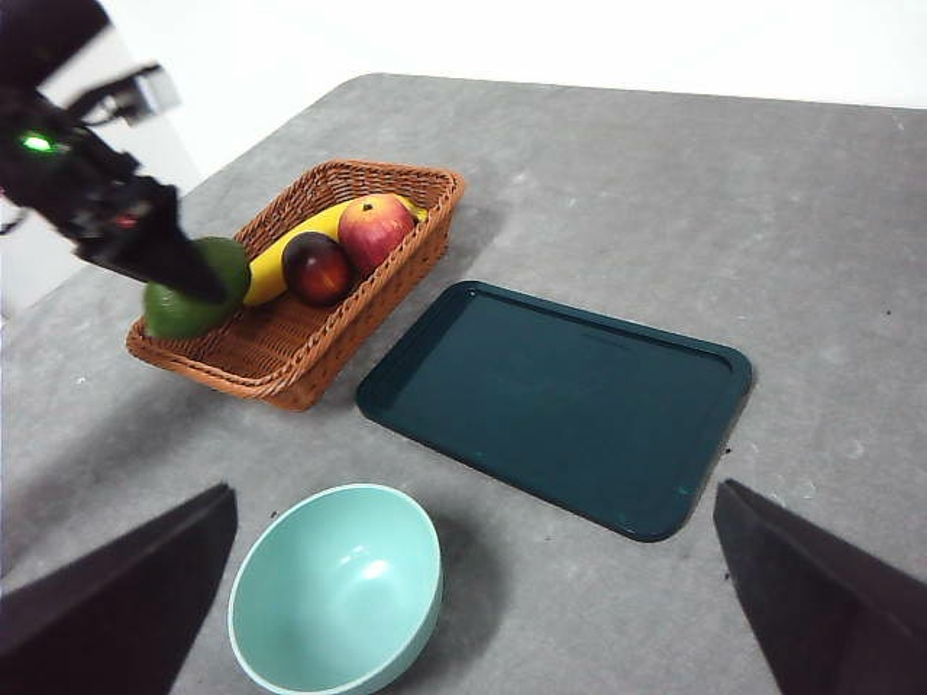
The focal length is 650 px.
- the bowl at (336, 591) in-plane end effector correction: left by 3 in and down by 8 in
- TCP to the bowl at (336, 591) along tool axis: 8 in
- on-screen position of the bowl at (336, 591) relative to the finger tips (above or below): below
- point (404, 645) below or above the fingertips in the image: below
